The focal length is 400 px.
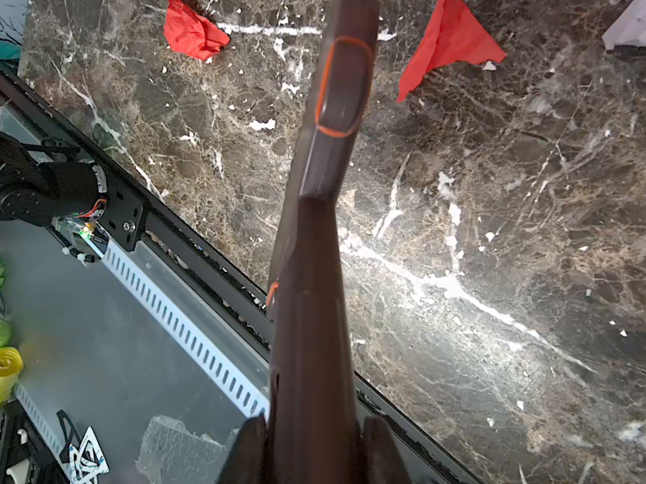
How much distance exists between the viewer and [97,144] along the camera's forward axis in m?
0.518

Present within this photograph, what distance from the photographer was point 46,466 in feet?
2.267

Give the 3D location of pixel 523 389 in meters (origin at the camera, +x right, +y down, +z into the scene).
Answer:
(0.142, 0.097, 0.301)

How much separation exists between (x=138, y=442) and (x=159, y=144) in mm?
372

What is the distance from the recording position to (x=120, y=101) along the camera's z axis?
1.585ft

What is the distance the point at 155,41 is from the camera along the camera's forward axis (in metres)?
0.439

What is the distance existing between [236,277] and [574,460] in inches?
12.32

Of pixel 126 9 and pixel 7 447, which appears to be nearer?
pixel 126 9

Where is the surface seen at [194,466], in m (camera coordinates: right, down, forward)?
(-0.156, 0.249, 0.498)

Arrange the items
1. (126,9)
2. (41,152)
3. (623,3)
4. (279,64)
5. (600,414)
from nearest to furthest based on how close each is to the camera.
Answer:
(623,3) → (600,414) → (279,64) → (126,9) → (41,152)

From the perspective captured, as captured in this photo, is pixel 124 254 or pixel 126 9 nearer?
pixel 126 9

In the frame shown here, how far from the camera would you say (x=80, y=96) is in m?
0.523

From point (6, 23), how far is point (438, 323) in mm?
759

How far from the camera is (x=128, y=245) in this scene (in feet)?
1.635

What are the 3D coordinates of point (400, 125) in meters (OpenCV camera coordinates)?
(0.060, -0.087, 0.316)

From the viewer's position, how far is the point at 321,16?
0.333 m

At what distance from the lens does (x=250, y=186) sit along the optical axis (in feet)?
1.311

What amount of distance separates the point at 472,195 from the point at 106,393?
0.553 m

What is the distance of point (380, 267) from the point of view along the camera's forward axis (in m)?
0.342

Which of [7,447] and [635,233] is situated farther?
[7,447]

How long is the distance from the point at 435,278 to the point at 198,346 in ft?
0.934

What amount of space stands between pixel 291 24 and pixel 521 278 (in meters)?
0.272

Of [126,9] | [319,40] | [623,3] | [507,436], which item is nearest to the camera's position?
[623,3]
